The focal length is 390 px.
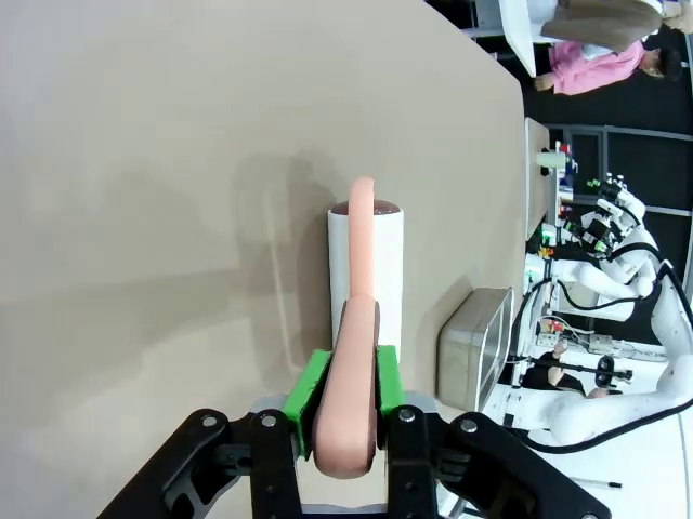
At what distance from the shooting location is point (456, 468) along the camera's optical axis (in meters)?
0.099

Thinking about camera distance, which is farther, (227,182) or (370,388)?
(227,182)

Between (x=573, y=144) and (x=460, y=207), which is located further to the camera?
(x=573, y=144)

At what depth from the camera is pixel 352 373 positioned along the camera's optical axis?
131 mm

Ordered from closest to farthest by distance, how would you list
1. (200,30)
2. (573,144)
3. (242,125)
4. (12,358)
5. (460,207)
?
(12,358)
(200,30)
(242,125)
(460,207)
(573,144)

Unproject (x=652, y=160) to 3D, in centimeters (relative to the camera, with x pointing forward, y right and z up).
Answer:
(316.3, 326.4, 111.6)

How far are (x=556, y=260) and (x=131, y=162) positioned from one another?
2010 mm

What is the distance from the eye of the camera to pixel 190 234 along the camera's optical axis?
0.535ft

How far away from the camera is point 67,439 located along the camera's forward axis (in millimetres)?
117

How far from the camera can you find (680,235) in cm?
312.4

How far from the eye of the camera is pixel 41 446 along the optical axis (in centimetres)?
10.7

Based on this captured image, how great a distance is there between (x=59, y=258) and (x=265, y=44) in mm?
146

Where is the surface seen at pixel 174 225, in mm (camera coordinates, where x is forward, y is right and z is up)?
(156, -72, 17)

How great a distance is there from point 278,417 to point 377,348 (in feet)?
0.182

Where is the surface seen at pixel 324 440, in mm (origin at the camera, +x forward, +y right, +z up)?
(107, -6, -51)

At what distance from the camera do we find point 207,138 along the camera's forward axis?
0.164 meters

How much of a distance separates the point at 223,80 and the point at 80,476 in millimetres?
187

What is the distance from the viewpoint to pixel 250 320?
0.199 metres

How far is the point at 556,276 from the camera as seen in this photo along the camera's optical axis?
1.789m

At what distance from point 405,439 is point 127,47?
0.553 ft

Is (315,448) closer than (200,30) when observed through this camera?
Yes

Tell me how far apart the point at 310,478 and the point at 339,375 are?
0.173 m

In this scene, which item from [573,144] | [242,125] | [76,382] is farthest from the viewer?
[573,144]
